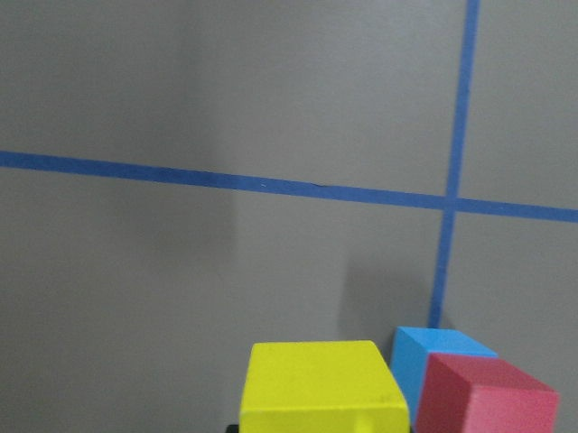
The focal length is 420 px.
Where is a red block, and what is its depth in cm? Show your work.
Pixel: (474, 394)
Edges: (423, 393), (557, 393)
Apparent size = 557 - 423 = 134 px
Physical size ≈ 7.0 cm
Depth = focal length * physical size / apparent size = 420 * 7.0 / 134 = 21.9 cm
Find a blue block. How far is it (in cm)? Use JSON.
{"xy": [414, 343], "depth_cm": 27.4}
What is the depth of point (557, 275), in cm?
32.0
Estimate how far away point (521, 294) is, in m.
0.32
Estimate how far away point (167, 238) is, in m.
0.28
